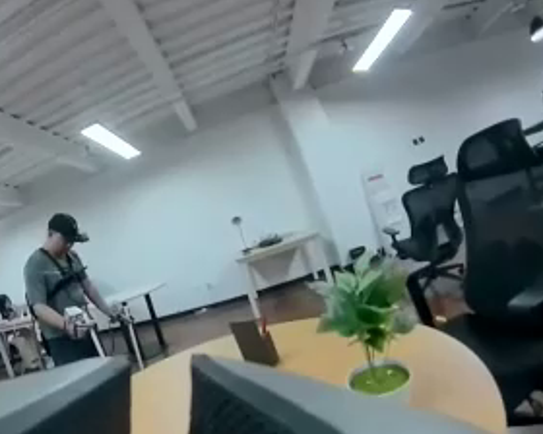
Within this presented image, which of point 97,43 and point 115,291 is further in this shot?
point 115,291

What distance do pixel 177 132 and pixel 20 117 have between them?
2.367 metres

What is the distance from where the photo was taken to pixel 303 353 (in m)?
0.844

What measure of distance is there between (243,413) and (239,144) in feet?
14.773

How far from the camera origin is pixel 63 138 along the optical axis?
312.3 centimetres

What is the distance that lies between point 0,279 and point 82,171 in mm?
2794

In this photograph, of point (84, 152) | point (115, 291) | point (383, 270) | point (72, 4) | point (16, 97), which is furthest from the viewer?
point (115, 291)

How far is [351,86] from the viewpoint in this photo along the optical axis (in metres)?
4.697

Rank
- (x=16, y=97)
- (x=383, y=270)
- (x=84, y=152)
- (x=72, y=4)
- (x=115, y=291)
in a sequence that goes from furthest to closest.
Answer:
(x=115, y=291)
(x=84, y=152)
(x=16, y=97)
(x=72, y=4)
(x=383, y=270)

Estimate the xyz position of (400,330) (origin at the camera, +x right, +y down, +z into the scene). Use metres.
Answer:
(0.211, 0.174, 0.468)

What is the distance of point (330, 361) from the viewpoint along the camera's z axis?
2.503 ft

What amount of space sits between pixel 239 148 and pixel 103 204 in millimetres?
2359

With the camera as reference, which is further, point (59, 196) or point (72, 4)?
point (59, 196)

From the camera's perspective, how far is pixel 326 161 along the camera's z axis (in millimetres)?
4339

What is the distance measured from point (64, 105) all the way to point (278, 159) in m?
3.048

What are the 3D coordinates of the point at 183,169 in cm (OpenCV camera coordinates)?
(-131.1, -73.4, 429.9)

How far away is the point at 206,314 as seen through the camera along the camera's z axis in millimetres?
4124

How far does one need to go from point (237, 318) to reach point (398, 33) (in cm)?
474.3

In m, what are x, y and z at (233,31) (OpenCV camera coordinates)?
(-0.286, -1.988, 2.869)

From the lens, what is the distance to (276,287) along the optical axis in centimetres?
442.7

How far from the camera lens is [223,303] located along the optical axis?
4358 millimetres

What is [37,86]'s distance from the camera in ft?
6.643

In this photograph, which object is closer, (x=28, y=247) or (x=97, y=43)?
(x=97, y=43)
